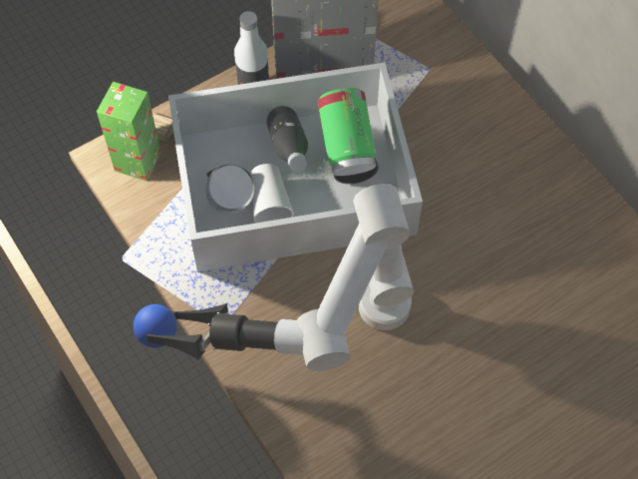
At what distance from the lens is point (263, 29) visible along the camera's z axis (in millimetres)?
3316

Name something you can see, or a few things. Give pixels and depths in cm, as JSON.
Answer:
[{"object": "bottle", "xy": [250, 52], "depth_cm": 203.5}, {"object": "can", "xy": [229, 189], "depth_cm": 199.4}]

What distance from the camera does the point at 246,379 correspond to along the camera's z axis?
191.1 centimetres

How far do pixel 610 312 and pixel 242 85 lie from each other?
30.22 inches

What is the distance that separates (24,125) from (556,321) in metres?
1.77

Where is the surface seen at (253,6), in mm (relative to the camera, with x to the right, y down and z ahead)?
(-194, -690, 3356)

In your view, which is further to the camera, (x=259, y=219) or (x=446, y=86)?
(x=446, y=86)

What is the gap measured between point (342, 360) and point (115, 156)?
0.62m

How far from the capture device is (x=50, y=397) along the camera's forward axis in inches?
109.26

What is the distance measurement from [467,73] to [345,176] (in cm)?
34.3

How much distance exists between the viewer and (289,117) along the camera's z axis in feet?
6.74

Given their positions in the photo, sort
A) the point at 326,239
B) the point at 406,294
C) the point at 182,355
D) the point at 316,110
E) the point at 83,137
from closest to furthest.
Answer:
1. the point at 406,294
2. the point at 326,239
3. the point at 316,110
4. the point at 182,355
5. the point at 83,137

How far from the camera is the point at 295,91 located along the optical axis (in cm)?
208.4

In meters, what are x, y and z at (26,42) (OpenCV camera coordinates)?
(-0.851, -0.572, 3.291)

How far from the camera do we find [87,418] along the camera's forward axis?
9.022ft

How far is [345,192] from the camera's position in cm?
208.2

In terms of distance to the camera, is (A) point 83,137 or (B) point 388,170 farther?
(A) point 83,137

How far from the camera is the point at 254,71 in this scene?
2071mm
